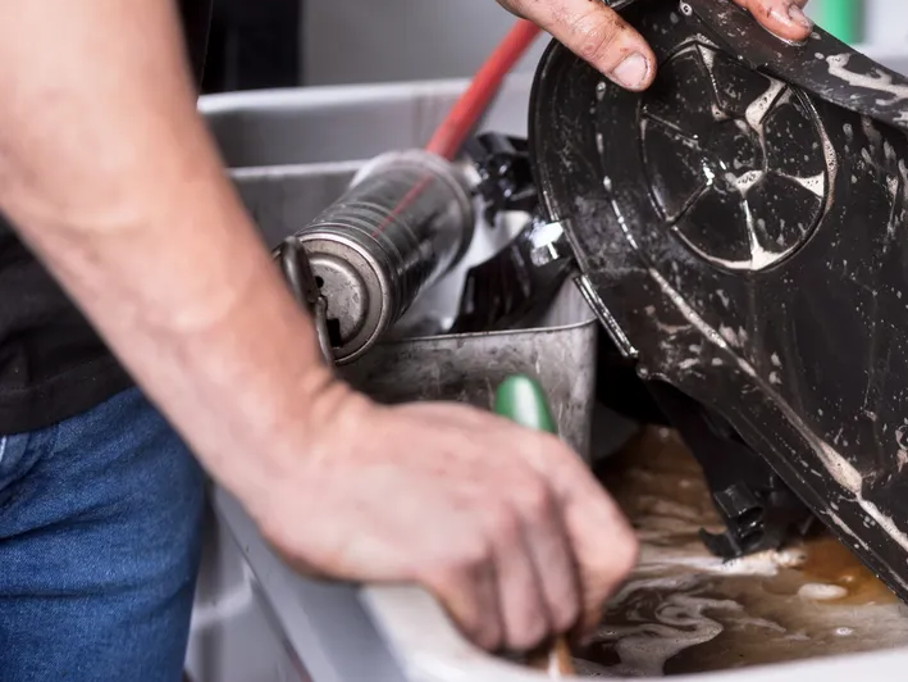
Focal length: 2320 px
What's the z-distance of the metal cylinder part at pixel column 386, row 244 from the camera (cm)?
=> 124 centimetres
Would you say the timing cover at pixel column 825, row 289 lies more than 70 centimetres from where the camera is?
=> yes
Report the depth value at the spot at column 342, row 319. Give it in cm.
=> 118 centimetres
